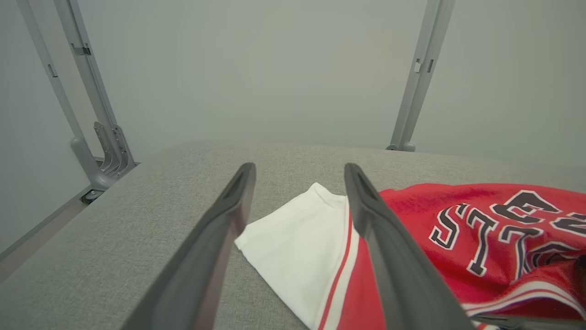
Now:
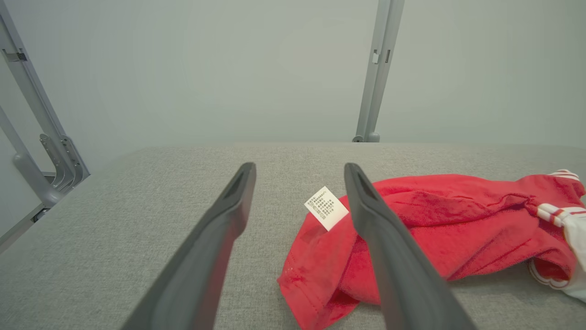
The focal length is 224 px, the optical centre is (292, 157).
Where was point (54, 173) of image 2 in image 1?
[103, 158]
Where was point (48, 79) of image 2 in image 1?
[107, 73]
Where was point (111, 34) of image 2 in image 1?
[167, 34]
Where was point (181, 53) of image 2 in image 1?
[228, 55]
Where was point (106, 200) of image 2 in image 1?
[162, 185]
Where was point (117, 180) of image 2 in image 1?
[170, 168]
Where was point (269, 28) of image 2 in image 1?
[313, 34]
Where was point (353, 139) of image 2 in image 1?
[387, 147]
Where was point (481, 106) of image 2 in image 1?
[528, 123]
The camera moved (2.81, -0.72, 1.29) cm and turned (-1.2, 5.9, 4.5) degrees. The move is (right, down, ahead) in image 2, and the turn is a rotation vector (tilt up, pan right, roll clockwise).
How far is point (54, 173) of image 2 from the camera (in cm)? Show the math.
In image 1: (103, 158)
Lens distortion: too large to triangulate
Depth by eye ≈ 77.7 cm
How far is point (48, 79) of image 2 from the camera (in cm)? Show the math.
In image 1: (107, 73)
Lens distortion: too large to triangulate
Depth by eye ≈ 61.9 cm
